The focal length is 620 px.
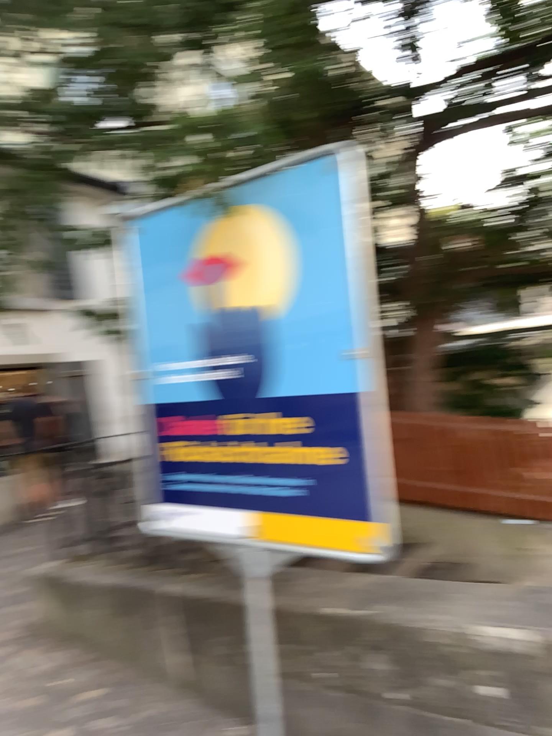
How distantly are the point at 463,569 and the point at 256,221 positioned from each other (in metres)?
1.68

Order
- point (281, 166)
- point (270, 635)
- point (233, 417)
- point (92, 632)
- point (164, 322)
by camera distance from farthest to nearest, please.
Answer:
point (92, 632), point (270, 635), point (164, 322), point (233, 417), point (281, 166)

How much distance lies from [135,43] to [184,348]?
173cm

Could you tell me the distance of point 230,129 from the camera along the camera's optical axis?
6.00 feet

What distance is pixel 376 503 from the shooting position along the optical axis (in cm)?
186

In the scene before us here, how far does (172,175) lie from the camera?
95.9 inches

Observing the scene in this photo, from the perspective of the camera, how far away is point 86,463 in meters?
4.14

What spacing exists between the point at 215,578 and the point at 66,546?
5.07ft

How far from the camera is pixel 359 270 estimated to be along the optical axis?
182 centimetres

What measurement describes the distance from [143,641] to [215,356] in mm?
2069

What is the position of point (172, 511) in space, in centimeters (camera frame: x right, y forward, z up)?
(-41, 238, -57)

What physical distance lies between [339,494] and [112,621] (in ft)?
7.81

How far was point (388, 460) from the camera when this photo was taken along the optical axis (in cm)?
188

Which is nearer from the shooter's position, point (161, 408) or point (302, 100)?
point (302, 100)

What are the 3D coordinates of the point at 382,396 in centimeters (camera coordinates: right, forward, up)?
(32, 185, -9)

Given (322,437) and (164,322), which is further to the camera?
(164,322)

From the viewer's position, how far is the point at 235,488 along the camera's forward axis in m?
2.18

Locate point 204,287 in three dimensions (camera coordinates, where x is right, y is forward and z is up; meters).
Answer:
(-0.26, 2.22, 0.28)

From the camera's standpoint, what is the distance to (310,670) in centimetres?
264

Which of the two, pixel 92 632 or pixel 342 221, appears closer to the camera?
pixel 342 221

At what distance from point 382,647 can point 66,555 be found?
2.62 meters

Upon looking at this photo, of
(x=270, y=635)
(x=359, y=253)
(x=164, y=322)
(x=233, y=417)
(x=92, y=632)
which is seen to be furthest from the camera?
(x=92, y=632)

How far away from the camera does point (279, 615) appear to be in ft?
9.00
